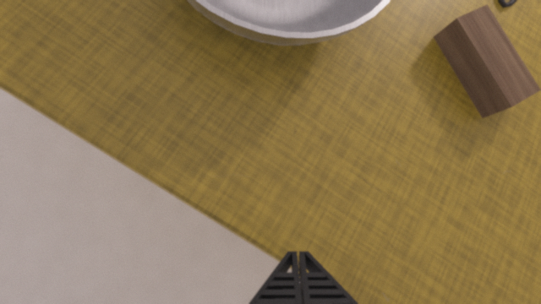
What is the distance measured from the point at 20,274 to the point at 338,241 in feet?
2.94

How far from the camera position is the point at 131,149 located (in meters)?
0.18

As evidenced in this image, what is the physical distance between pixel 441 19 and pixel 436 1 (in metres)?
0.01

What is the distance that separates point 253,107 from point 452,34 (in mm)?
142

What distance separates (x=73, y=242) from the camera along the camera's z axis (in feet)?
2.73

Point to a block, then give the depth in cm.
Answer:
[486,62], 21.4 cm

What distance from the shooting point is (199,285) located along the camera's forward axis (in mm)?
870

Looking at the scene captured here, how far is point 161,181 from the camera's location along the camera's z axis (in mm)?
180

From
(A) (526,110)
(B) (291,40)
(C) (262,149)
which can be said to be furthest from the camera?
(A) (526,110)

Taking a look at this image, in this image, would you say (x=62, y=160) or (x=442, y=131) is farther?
(x=62, y=160)

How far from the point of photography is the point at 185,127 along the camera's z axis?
7.42 inches

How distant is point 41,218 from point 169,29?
83.5cm

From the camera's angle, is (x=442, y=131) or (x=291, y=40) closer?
(x=291, y=40)

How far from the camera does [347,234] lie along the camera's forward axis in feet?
0.64

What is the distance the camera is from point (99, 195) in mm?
865

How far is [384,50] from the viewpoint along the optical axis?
0.23m

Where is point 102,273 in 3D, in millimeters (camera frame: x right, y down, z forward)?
(-409, 296, 830)

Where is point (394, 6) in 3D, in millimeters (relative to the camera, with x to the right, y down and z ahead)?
(86, -101, 237)
